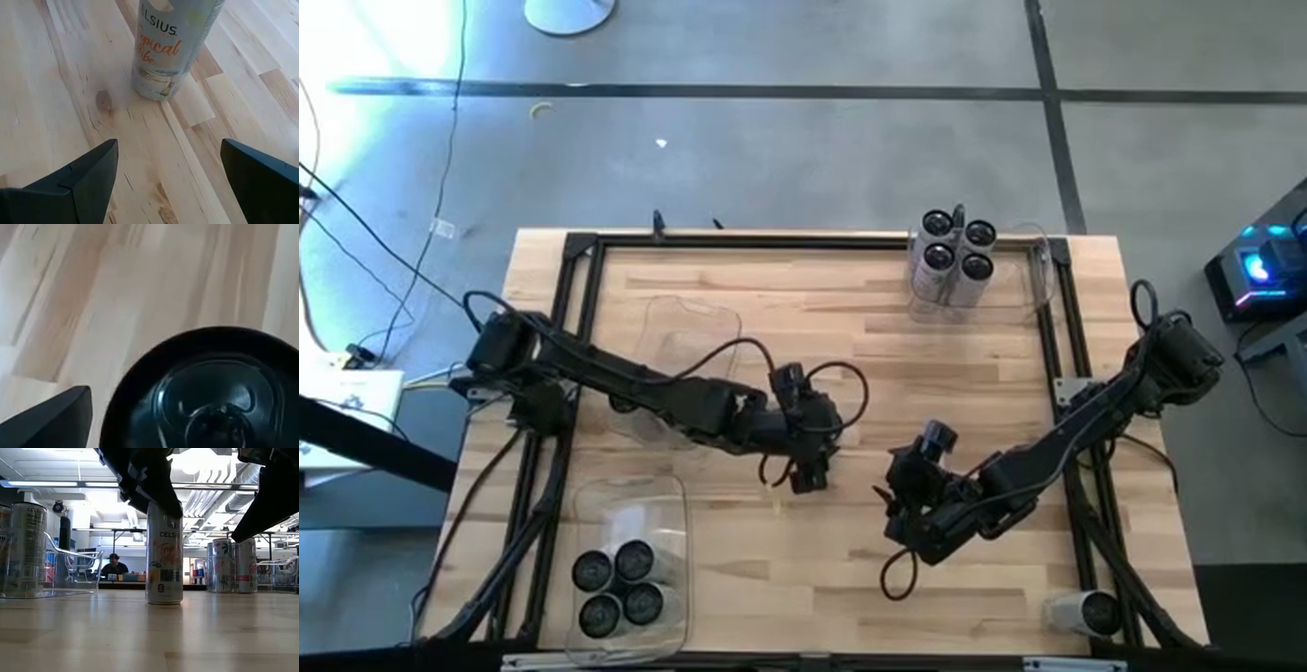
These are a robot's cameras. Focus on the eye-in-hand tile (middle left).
In this image, the depth of pixel (109, 366) is roughly 26.8 cm.
Pixel (53, 409) lies at a distance from pixel (109, 366) of about 18.0 cm.
Between pixel (189, 292) and pixel (14, 257), the lens is nearest to pixel (189, 292).
The picture puts pixel (159, 326) at a depth of 27.1 cm.
The vector from pixel (14, 257) to pixel (159, 326) has a length of 14.9 cm.
Looking through the camera, pixel (172, 258) is about 29.2 cm away.
Pixel (53, 409) and pixel (48, 303) differ in depth, and the closer of them is pixel (53, 409).
The actual distance between pixel (172, 258) and pixel (48, 303) is close to 10.3 cm.
